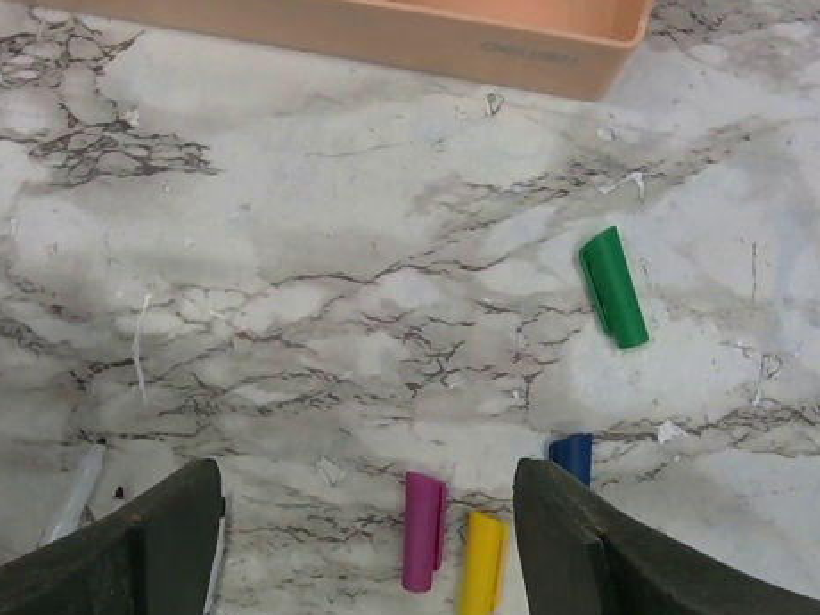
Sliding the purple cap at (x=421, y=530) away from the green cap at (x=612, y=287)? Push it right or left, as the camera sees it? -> Left.
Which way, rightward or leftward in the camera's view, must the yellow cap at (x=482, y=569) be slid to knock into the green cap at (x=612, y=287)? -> Rightward.
